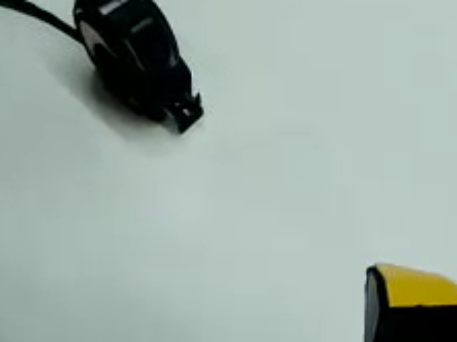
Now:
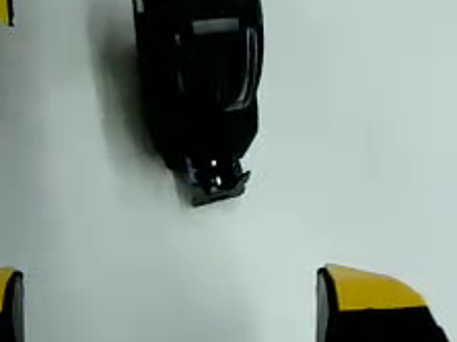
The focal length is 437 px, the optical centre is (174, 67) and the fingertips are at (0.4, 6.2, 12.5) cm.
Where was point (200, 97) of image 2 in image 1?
[152, 70]
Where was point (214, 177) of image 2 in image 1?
[182, 110]
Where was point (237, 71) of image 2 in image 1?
[165, 45]
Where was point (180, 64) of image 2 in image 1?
[135, 55]
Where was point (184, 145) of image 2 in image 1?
[156, 99]
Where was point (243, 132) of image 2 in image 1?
[183, 77]
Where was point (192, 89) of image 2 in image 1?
[147, 66]
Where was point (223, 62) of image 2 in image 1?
[156, 43]
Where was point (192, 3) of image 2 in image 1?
[125, 20]
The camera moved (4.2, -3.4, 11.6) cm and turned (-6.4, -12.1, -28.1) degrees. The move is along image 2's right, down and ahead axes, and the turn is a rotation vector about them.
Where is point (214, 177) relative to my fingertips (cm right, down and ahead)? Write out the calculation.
Match in image 1: (182, 110)
Lens distortion: small
Corrected for the turn = (182, 110) rotated by (6.4, 12.1, 28.1) degrees = (262, 84)
Shift in y = 84 - 177 = -93 px
Pixels from centre = 84 - 67 = 17 px
Depth = (focal length * move down - pixels from centre * move ahead) / shift = (437 * (-3.4) - 17 * 11.6) / (-93) = (-1485.8 - 197.2) / (-93) = -1683 / (-93) = 18.1 cm
Right of the camera = (x - centre x) * depth / focal length = (214 - 174) * 18.1 / 437 = 1.7 cm
Down from the camera = (y - centre y) * depth / focal length = (177 - 67) * 18.1 / 437 = 4.6 cm
From the fingertips = (right, down, depth) - fingertips = (1.7, 4.6, 18.1) - (0.4, 6.2, 12.5) = (1.3, -1.6, 5.6) cm
Between the fingers? no
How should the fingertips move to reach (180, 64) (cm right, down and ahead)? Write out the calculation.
Match in image 1: (135, 55)
Lens distortion: small
Corrected for the turn = (135, 55) rotated by (6.4, 12.1, 28.1) degrees = (247, 13)
Shift in x = 247 - 180 = 67 px
Pixels from centre = 247 - 174 = 73 px
Depth = (focal length * move right - pixels from centre * move ahead) / shift = (437 * 4.2 - 73 * 11.6) / 67 = (1835.4 - 846.8) / 67 = 988.6 / 67 = 14.8 cm
Right of the camera = (x - centre x) * depth / focal length = (180 - 174) * 14.8 / 437 = 0.2 cm
Down from the camera = (y - centre y) * depth / focal length = (64 - 67) * 14.8 / 437 = -0.1 cm
From the fingertips = (right, down, depth) - fingertips = (0.2, -0.1, 14.8) - (0.4, 6.2, 12.5) = (-0.2, -6.3, 2.3) cm
Between the fingers? no
